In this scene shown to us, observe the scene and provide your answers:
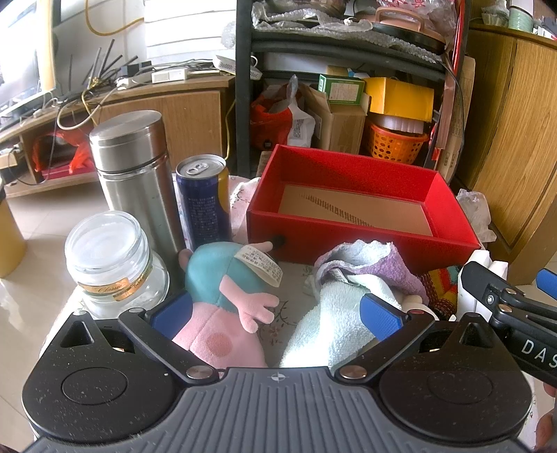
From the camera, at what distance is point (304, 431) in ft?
0.13

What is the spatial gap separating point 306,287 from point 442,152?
0.67 m

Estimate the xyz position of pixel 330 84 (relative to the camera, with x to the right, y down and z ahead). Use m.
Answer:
(0.155, -0.439, 0.661)

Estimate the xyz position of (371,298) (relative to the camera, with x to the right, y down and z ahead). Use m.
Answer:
(0.046, 0.031, 0.120)

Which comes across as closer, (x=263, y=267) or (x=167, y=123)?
(x=263, y=267)

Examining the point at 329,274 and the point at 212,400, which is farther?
the point at 329,274

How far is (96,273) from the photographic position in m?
0.13

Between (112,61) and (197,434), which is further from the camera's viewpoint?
(112,61)

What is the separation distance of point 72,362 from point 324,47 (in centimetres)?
67.5

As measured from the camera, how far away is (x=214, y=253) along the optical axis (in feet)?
0.71

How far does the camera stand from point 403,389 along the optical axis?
0.05 meters

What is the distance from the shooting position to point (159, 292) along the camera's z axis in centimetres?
18.1

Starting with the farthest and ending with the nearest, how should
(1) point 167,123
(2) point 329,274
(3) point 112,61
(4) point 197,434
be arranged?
(3) point 112,61 > (1) point 167,123 > (2) point 329,274 > (4) point 197,434

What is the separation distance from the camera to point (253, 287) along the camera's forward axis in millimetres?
202

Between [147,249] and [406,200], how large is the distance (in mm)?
409

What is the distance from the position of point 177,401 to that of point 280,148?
40.2cm

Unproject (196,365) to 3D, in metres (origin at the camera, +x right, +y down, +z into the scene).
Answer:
(-0.022, 0.035, 0.062)

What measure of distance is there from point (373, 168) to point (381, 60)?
0.35m

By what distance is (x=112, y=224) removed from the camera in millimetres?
162

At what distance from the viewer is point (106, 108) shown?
0.56 m

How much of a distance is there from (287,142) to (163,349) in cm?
74.0

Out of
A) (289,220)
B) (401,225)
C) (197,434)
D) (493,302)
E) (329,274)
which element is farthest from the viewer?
(401,225)

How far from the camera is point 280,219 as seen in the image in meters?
0.27
